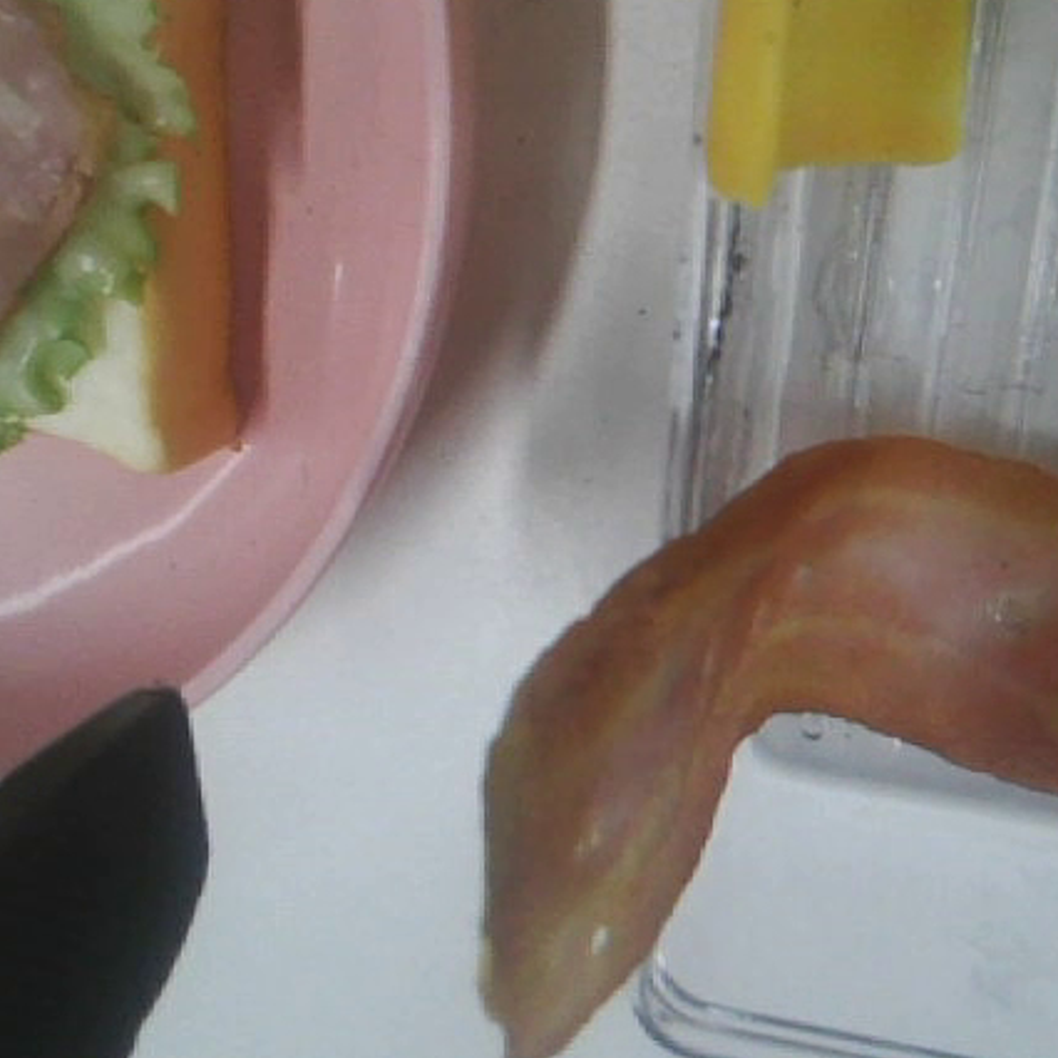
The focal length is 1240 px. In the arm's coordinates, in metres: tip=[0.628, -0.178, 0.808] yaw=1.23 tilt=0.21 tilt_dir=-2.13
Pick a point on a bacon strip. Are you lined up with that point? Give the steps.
Bacon strip: pixel (969, 604)
Spot straight below the gripper: (655, 756)
Gap right in the image ~ 0.032 m
Gap up in the image ~ 0.000 m
Image right, in the arm's axes = (cos(yaw), sin(yaw)) = (cos(1.23), sin(1.23)) = (0.334, 0.942)
Image up, in the arm's axes = (-sin(yaw), cos(yaw)) = (-0.942, 0.334)
Move = gap right * image right + gap up * image up = 0.032 * (0.334, 0.942) + 0.000 * (-0.942, 0.334) = (0.011, 0.030) m
New position = tip + move = (0.628, -0.178) + (0.011, 0.030) = (0.639, -0.148) m
Length of the move = sqrt(0.011**2 + 0.030**2) = 0.032 m
Lined up (within 0.02 m)? 0.032 >= 0.02, so no
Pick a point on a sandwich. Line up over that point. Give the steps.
Sandwich: pixel (43, 170)
Spot straight below the gripper: (655, 756)
Gap right in the image ~ -0.081 m
Gap up in the image ~ 0.050 m
Image right, in the arm's axes = (cos(yaw), sin(yaw)) = (cos(1.23), sin(1.23)) = (0.334, 0.942)
Image up, in the arm's axes = (-sin(yaw), cos(yaw)) = (-0.942, 0.334)
Move = gap right * image right + gap up * image up = -0.081 * (0.334, 0.942) + 0.050 * (-0.942, 0.334) = (-0.074, -0.060) m
New position = tip + move = (0.628, -0.178) + (-0.074, -0.060) = (0.554, -0.238) m
Length of the move = sqrt((-0.074)**2 + (-0.060)**2) = 0.095 m
Already lined up (within 0.02 m)? 0.095 >= 0.02, so no
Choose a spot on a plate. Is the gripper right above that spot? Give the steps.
Plate: pixel (38, 579)
Spot straight below the gripper: (655, 756)
Gap right in the image ~ -0.107 m
Gap up in the image ~ -0.016 m (measured parallel to the ground, though from here the point appears above the landing spot)
Image right, in the arm's axes = (cos(yaw), sin(yaw)) = (cos(1.23), sin(1.23)) = (0.334, 0.942)
Image up, in the arm's axes = (-sin(yaw), cos(yaw)) = (-0.942, 0.334)
Move = gap right * image right + gap up * image up = -0.107 * (0.334, 0.942) + (-0.016) * (-0.942, 0.334) = (-0.021, -0.106) m
New position = tip + move = (0.628, -0.178) + (-0.021, -0.106) = (0.607, -0.284) m
Length of the move = sqrt((-0.021)**2 + (-0.106)**2) = 0.108 m
Lined up (within 0.02 m)? 0.108 >= 0.02, so no
